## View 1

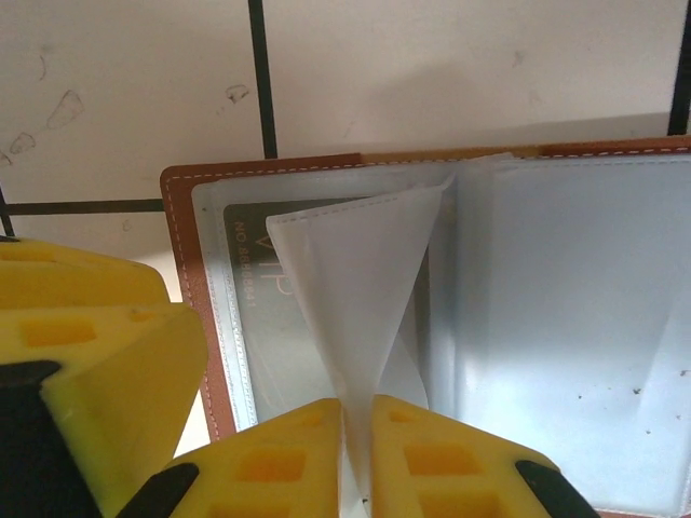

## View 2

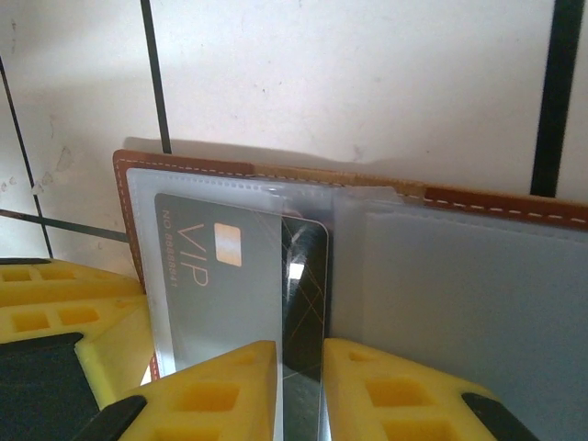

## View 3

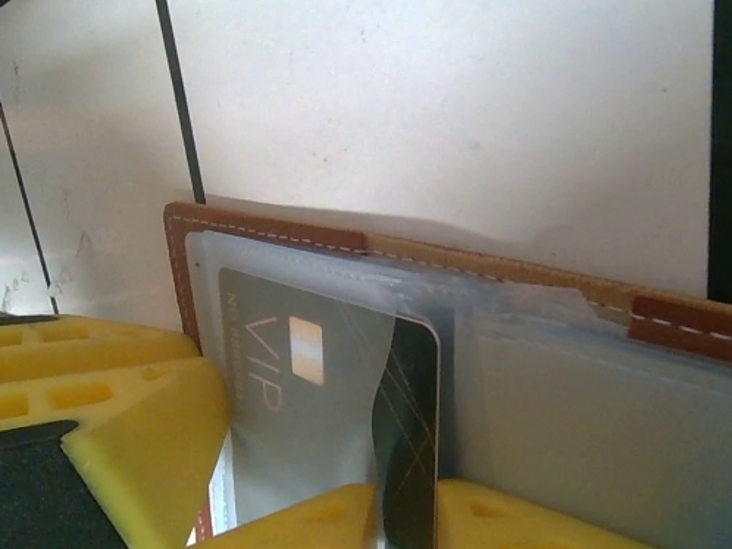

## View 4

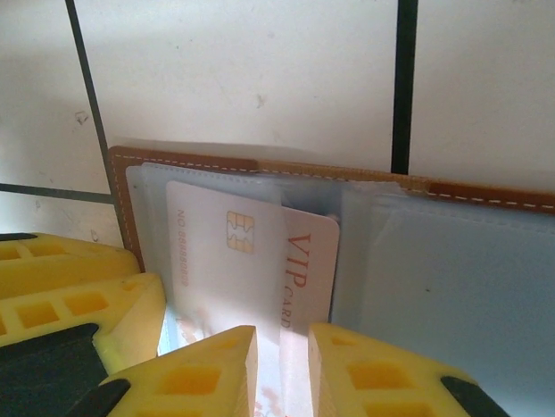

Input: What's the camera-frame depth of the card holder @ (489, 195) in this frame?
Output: Somewhere near 3.0 in.
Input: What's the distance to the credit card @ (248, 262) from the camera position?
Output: About 3.8 in from the camera.
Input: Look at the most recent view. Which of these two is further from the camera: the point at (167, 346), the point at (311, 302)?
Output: The point at (167, 346) is farther.
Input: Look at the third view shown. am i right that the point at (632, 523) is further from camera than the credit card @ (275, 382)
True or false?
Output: false
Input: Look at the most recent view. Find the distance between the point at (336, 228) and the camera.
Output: Its depth is about 3.2 in.
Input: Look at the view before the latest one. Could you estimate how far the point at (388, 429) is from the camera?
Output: The point at (388, 429) sits about 3.7 in away.
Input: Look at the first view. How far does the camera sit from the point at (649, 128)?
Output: It's 3.9 in away.
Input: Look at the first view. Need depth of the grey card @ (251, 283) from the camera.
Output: Maybe 4.7 in.
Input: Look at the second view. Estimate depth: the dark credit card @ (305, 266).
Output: About 3.4 in from the camera.
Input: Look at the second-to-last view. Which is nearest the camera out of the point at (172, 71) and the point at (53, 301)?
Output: It's the point at (172, 71).
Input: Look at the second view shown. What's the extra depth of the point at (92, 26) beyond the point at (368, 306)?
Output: Just about 1.4 in.
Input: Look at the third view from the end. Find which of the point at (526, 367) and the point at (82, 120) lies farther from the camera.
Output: It's the point at (82, 120).
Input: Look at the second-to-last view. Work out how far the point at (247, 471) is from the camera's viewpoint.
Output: Looks like 5.1 in.
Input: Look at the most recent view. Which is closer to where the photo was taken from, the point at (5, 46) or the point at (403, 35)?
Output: The point at (403, 35).
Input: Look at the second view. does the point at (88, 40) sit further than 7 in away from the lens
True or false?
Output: false
